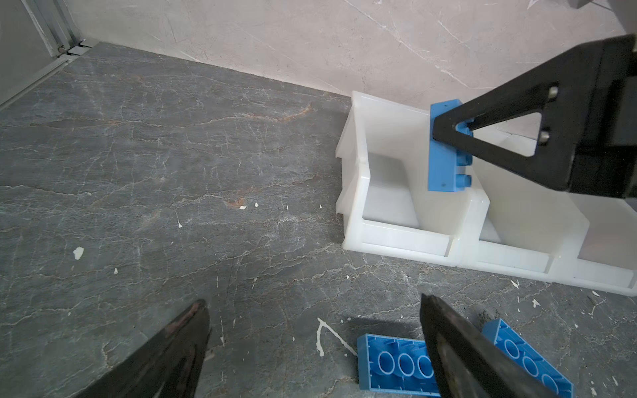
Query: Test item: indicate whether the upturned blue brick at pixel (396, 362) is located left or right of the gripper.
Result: right
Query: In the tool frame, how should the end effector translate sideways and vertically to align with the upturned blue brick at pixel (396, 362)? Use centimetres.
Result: 6.0cm right / 9.7cm down
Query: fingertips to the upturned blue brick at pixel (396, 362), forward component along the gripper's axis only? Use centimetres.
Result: 3.3cm
